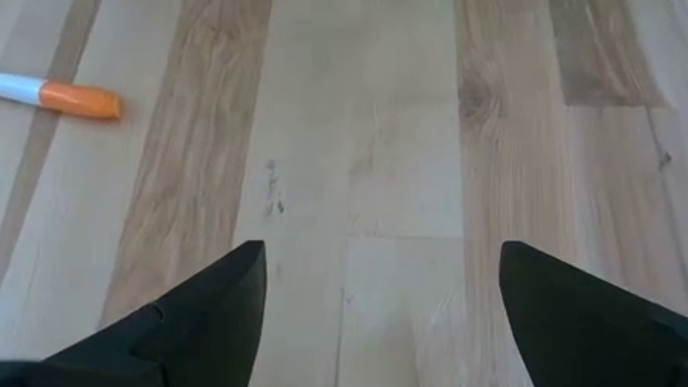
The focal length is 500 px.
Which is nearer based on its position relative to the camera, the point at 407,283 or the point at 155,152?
the point at 407,283

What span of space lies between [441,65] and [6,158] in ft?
0.64

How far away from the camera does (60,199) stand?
0.668 feet

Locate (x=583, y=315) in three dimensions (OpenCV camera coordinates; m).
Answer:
(0.036, 0.019, 0.077)

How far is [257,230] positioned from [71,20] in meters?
0.15

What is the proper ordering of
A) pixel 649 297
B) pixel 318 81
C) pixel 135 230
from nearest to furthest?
pixel 649 297, pixel 135 230, pixel 318 81

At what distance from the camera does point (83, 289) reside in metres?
0.19

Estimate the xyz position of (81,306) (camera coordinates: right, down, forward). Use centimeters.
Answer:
(-9.8, 4.2, 18.5)

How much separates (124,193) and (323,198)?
8.2 centimetres

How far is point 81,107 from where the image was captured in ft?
0.69

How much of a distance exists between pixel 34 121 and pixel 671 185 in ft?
0.88

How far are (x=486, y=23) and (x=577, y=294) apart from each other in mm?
174

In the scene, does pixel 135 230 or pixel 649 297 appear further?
pixel 135 230

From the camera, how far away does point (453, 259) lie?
7.20 inches

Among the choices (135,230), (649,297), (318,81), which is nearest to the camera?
(649,297)

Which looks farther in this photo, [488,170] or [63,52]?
[63,52]

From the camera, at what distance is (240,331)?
8.7cm

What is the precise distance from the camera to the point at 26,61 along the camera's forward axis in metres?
0.23

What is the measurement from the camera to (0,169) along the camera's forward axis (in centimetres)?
21.1

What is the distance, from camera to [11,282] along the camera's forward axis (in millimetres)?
191

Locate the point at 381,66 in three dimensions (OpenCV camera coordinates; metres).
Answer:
(0.017, -0.056, 0.218)

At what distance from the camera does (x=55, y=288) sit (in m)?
0.19

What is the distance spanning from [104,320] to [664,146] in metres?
0.22
